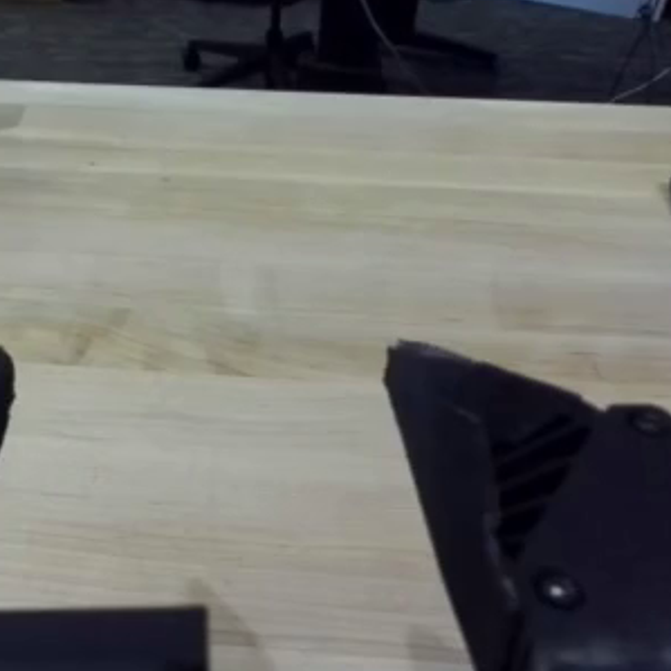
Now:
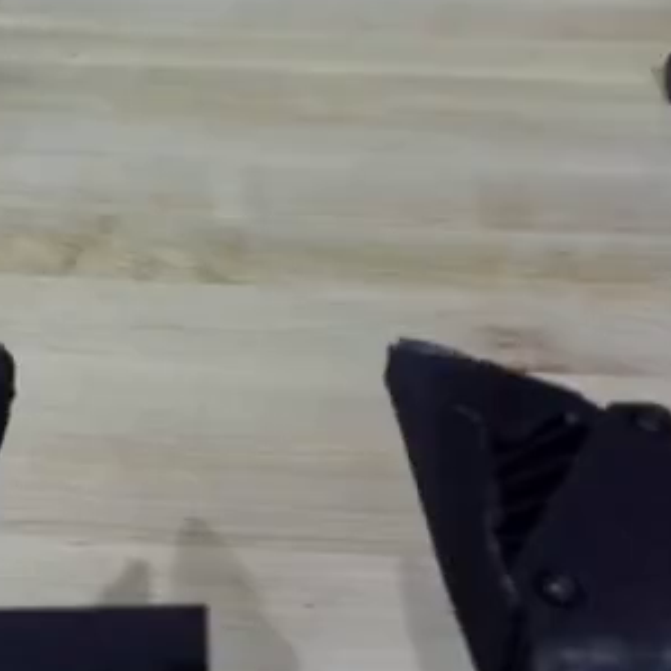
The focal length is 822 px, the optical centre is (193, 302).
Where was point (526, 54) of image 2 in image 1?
[532, 172]
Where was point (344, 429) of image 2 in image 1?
[364, 524]
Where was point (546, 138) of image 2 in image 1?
[557, 246]
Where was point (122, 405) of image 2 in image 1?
[129, 493]
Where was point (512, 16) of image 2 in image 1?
[516, 139]
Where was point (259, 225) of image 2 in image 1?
[272, 321]
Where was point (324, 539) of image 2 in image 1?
[345, 640]
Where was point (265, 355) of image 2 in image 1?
[280, 447]
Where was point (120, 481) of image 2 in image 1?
[124, 572]
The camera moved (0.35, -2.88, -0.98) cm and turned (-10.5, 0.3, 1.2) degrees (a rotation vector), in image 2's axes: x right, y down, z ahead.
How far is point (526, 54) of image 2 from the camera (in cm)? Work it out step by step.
Same point in image 1: (532, 172)
Lens distortion: small
With the camera's turn undone = (532, 172) rotated by (10.5, -0.3, -1.2) degrees = (539, 4)
Shift in y = 4 - 54 = -50 px
Pixels from centre = 4 - 302 = -298 px
Depth = (focal length * move down - pixels from centre * move ahead) / shift = (822 * (-2.88) - (-298) * (-0.98)) / (-50) = (-2367.36 - 292.04) / (-50) = -2659.4 / (-50) = 53.2 cm
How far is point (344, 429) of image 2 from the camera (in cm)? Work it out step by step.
Same point in image 1: (364, 524)
Lens distortion: small
With the camera's turn undone = (364, 524) rotated by (10.5, -0.3, -1.2) degrees = (357, 365)
Shift in y = 365 - 429 = -64 px
Pixels from centre = 365 - 302 = 63 px
Depth = (focal length * move down - pixels from centre * move ahead) / shift = (822 * (-2.88) - 63 * (-0.98)) / (-64) = (-2367.36 - (-61.74)) / (-64) = -2305.62 / (-64) = 36.0 cm
